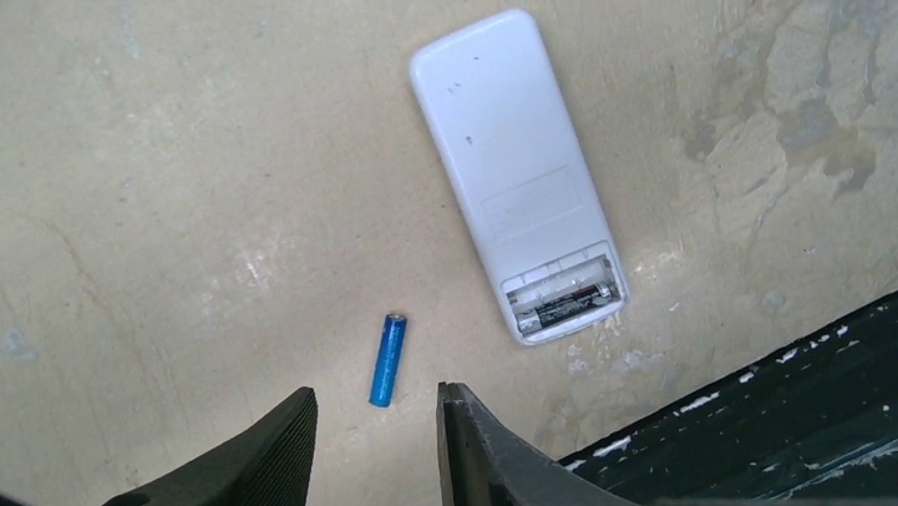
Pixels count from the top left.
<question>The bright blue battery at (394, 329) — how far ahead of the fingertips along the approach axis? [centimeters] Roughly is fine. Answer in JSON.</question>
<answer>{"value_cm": 7}</answer>
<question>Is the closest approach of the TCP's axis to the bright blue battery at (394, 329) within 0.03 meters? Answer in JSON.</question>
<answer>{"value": false}</answer>
